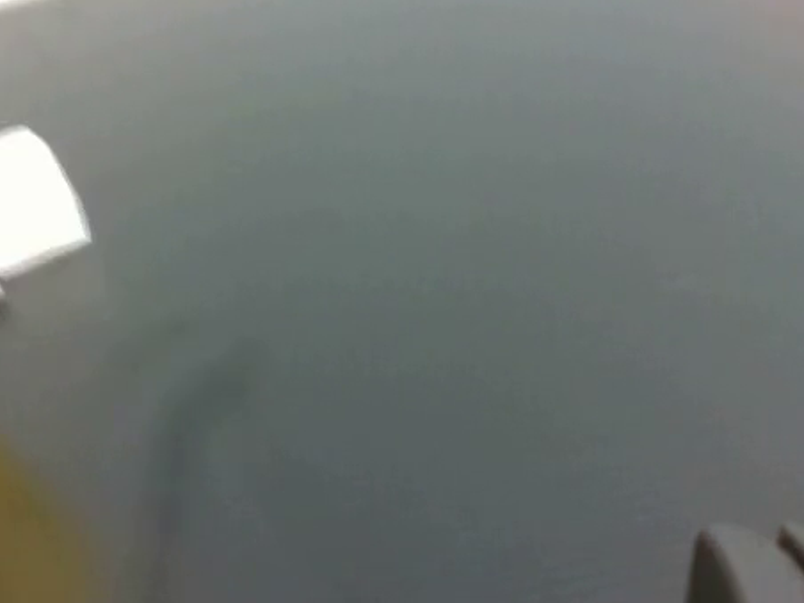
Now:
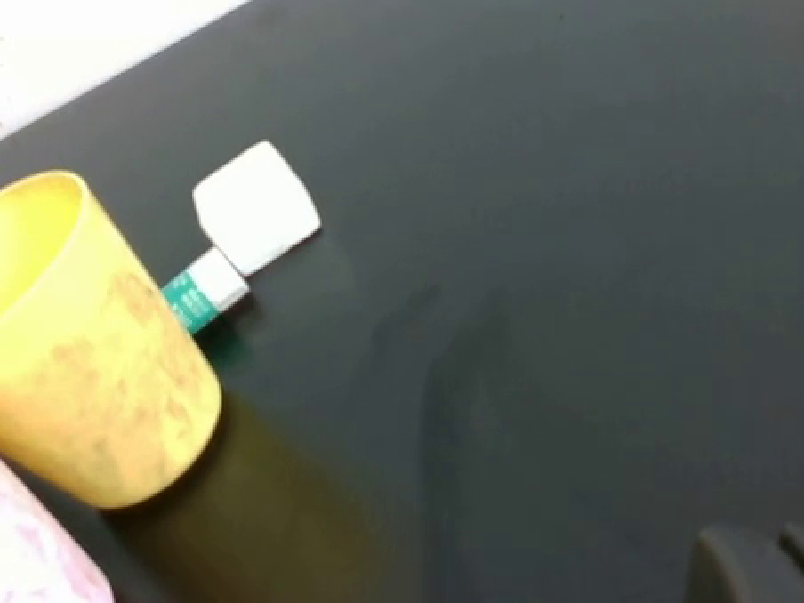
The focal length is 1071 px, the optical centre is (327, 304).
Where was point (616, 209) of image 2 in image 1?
[374, 270]
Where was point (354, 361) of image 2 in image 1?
[100, 384]
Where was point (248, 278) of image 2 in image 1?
[3, 282]
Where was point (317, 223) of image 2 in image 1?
[85, 236]
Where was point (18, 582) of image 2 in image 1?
out of view
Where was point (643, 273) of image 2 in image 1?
[390, 336]
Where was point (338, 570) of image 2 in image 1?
[51, 598]
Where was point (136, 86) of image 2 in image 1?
out of view
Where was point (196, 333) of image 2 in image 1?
out of view
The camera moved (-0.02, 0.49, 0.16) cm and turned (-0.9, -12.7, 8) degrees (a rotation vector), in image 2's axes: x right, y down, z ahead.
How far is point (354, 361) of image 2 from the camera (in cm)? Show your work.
In image 1: (100, 384)
Lens distortion: small
Corrected for the turn = (100, 384) rotated by (0.9, 12.7, -8) degrees = (352, 379)
Disparity in y = 379 − 361 = 18 px
Pixels from centre = 379 − 304 = 75 px
Depth = (focal length × move down − pixels from centre × move ahead) / disparity = (1071 × 0.49 − 75 × 0.16) / 18 = (524.79 − 12) / 18 = 512.79 / 18 = 28.5 cm
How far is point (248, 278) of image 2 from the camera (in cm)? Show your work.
In image 1: (3, 282)
Lens distortion: small
Corrected for the turn = (3, 282) rotated by (0.9, 12.7, -8) degrees = (248, 294)
Disparity in y = 294 − 278 = 16 px
Pixels from centre = 294 − 304 = -10 px
Depth = (focal length × move down − pixels from centre × move ahead) / disparity = (1071 × 0.49 − (-10) × 0.16) / 16 = (524.79 − (-1.6)) / 16 = 526.39 / 16 = 32.9 cm
